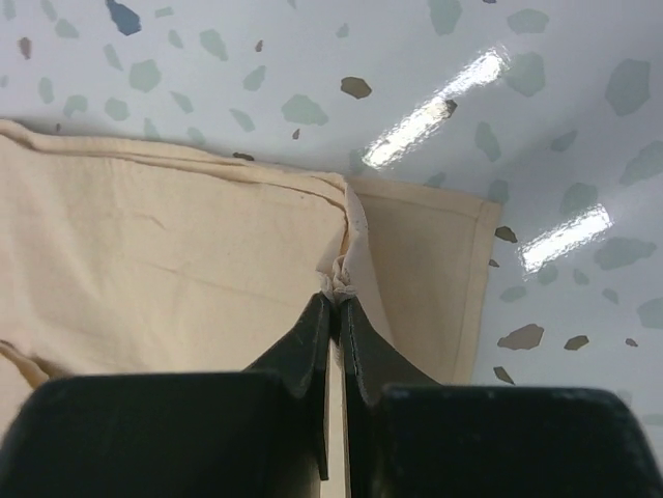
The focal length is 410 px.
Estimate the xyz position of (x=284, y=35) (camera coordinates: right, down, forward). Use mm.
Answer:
(-24, -96, 178)

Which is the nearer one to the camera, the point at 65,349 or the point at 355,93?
the point at 355,93

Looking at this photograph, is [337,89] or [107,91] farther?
[107,91]

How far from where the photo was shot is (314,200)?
0.640ft

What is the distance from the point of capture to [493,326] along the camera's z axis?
19.0 centimetres

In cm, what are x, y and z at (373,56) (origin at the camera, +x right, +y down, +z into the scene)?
(1.4, -8.3, 17.0)

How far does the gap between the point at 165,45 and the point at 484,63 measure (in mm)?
149

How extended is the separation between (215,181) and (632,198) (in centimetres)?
18.5

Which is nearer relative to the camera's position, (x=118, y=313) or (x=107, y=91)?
(x=107, y=91)

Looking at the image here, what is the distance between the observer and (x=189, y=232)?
0.725 ft

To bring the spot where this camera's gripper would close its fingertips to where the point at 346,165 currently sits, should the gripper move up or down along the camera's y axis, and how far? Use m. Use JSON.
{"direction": "up", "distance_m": 0.059}

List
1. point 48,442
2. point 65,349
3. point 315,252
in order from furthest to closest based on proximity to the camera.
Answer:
point 65,349 > point 315,252 > point 48,442

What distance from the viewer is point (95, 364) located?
26.7 centimetres

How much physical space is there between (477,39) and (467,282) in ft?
0.331

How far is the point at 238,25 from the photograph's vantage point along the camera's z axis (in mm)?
182

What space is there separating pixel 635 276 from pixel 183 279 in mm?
220

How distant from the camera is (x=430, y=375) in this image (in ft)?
0.676

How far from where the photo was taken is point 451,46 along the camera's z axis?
0.525 feet

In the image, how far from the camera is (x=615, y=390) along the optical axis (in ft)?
0.598

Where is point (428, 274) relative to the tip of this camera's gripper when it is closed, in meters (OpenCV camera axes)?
(0.043, -0.009, 0.042)

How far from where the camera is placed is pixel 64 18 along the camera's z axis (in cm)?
20.7

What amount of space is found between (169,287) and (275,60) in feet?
0.453

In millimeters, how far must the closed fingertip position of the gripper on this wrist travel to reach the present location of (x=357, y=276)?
19

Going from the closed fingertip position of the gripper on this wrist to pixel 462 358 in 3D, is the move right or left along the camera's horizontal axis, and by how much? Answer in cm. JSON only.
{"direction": "right", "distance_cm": 6.1}

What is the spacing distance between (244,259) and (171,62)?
10.3 centimetres

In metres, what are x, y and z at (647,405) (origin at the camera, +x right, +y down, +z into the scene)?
(0.138, 0.067, 0.180)

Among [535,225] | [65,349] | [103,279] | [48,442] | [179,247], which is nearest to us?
[48,442]
